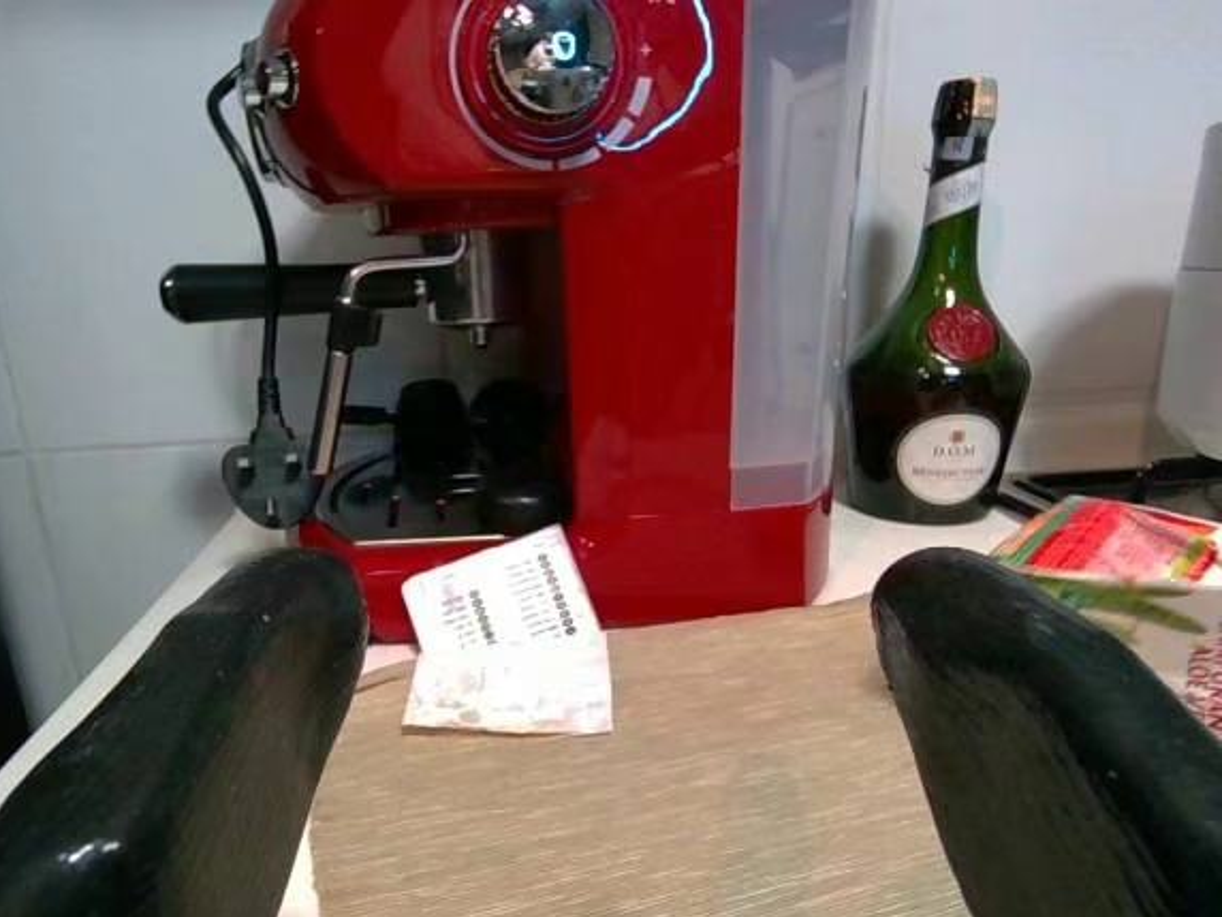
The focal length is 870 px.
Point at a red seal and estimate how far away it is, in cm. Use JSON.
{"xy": [962, 336], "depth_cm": 48.6}
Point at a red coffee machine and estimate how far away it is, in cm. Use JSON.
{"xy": [612, 182], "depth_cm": 34.2}
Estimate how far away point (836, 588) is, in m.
0.438
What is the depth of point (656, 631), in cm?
38.5
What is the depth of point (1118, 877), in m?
0.060
